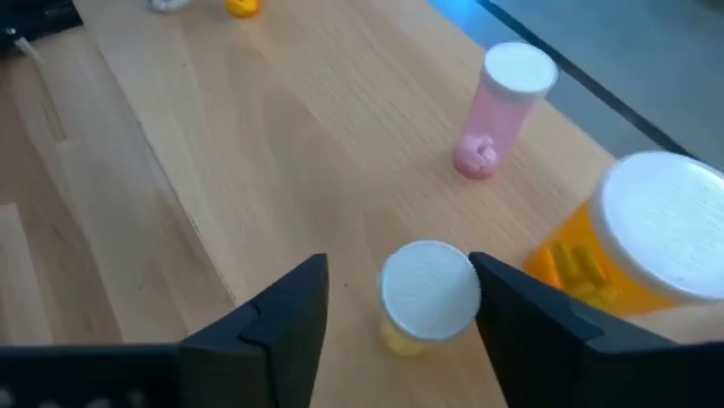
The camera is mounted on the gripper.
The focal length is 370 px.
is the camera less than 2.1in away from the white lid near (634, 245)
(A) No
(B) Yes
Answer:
(A) No
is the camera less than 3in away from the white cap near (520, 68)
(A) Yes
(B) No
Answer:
(B) No
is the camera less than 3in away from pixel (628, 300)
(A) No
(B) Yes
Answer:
(A) No
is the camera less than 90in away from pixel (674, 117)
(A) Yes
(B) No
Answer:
(A) Yes
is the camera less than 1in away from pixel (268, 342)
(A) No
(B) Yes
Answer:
(A) No
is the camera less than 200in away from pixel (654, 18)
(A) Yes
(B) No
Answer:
(A) Yes
